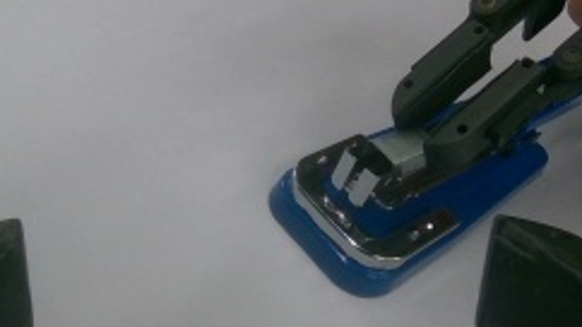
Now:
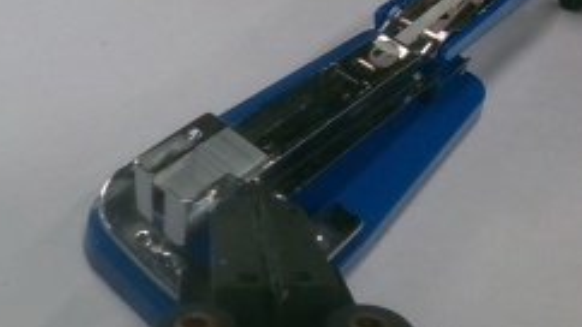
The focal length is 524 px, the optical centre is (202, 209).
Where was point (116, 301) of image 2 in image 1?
[291, 243]
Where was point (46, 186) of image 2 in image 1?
[241, 163]
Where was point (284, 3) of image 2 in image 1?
[403, 67]
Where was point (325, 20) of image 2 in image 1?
hidden
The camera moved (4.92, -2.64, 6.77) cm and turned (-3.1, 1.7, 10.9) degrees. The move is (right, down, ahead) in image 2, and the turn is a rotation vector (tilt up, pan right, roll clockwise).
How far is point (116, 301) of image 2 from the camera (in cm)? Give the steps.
Same point in image 1: (291, 243)
Lens distortion: small
With the camera's turn undone = (291, 243) rotated by (3.1, -1.7, -10.9) degrees = (277, 199)
Parallax in x = 277 - 116 = 161 px
Pixels from centre = 277 - 202 = 75 px
Depth = (focal length * move right - pixels from centre * move ahead) / parallax = (524 * 4.92 - 75 * 6.77) / 161 = (2578.08 - 507.75) / 161 = 2070.33 / 161 = 12.9 cm
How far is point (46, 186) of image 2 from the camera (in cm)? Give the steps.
Same point in image 1: (241, 163)
Lens distortion: small
With the camera's turn undone = (241, 163) rotated by (3.1, -1.7, -10.9) degrees = (214, 129)
Parallax in x = 214 - 46 = 168 px
Pixels from centre = 214 - 202 = 12 px
Depth = (focal length * move right - pixels from centre * move ahead) / parallax = (524 * 4.92 - 12 * 6.77) / 168 = (2578.08 - 81.24) / 168 = 2496.84 / 168 = 14.9 cm
